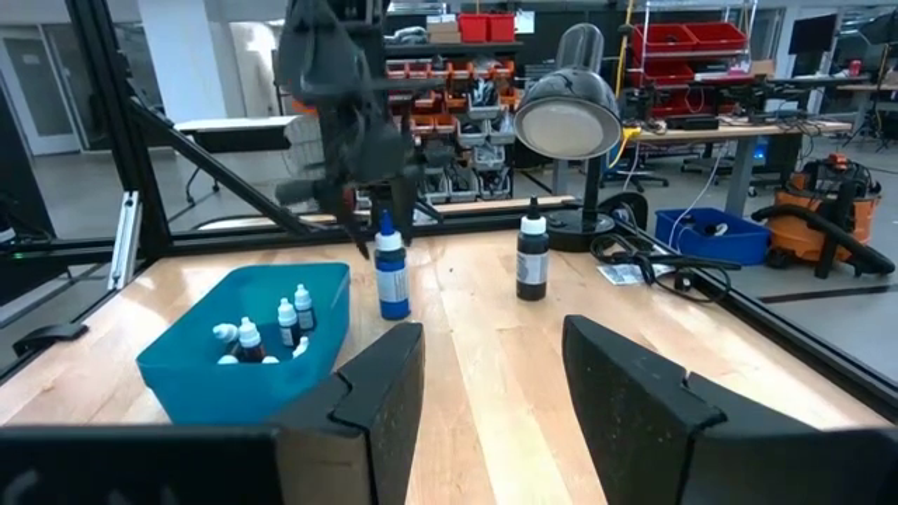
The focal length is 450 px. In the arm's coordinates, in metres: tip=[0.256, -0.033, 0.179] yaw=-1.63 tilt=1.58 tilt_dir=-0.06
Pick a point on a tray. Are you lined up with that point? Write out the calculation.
Tray: pixel (250, 390)
Spot straight below the gripper: below the image
Error right in the image: about -0.164 m
Error up in the image: about 0.177 m
Image right, in the arm's axes = (cos(yaw), sin(yaw)) = (cos(-1.63), sin(-1.63)) = (-0.059, -0.998)
Image up, in the arm's axes = (-sin(yaw), cos(yaw)) = (0.998, -0.059)
Move = error right * image right + error up * image up = -0.164 * (-0.059, -0.998) + 0.177 * (0.998, -0.059) = (0.186, 0.153) m
New position = tip + move = (0.256, -0.033) + (0.186, 0.153) = (0.442, 0.120) m
Distance to move = sqrt(0.186^2 + 0.153^2) = 0.241 m
Lined up (within 0.02 m)? 0.241 >= 0.02, so no
